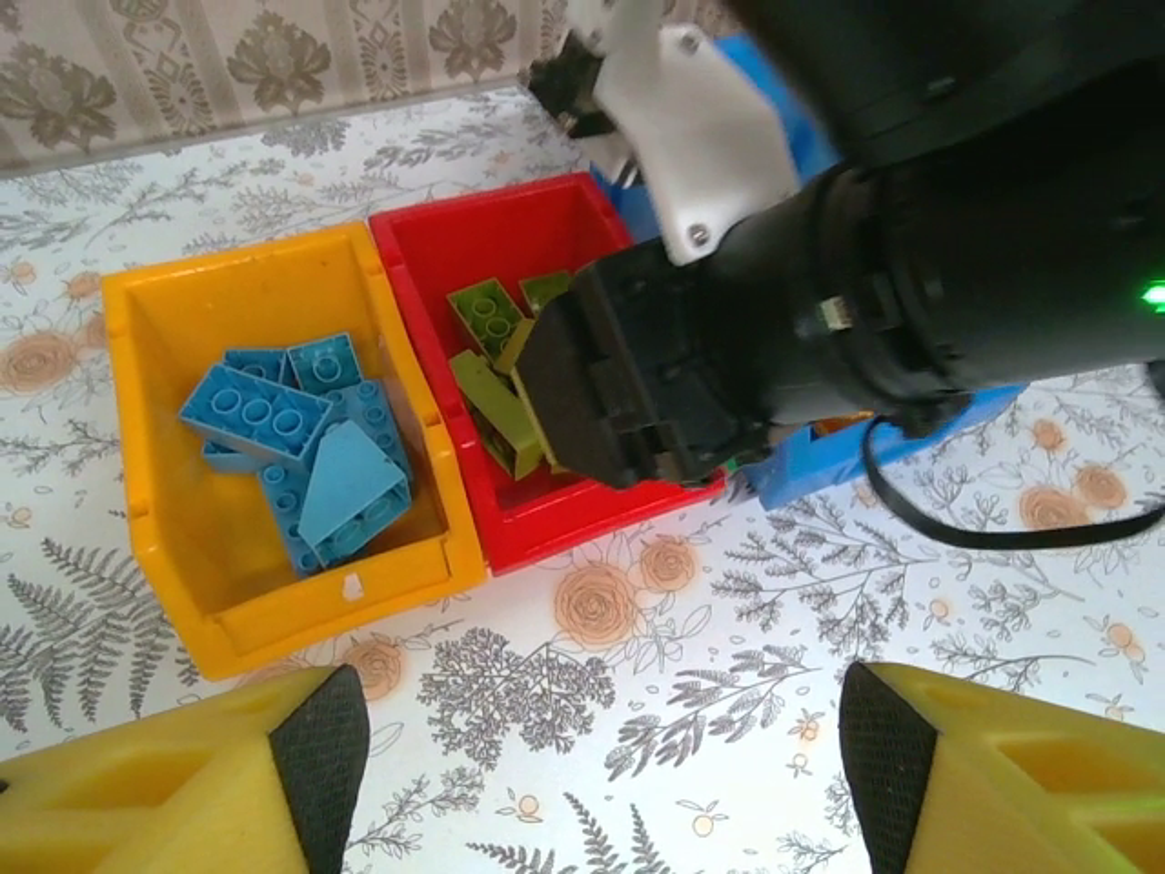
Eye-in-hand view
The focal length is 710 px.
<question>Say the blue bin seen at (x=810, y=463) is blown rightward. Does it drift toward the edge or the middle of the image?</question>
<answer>the edge</answer>
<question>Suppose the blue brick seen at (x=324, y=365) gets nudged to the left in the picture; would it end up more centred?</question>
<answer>no</answer>
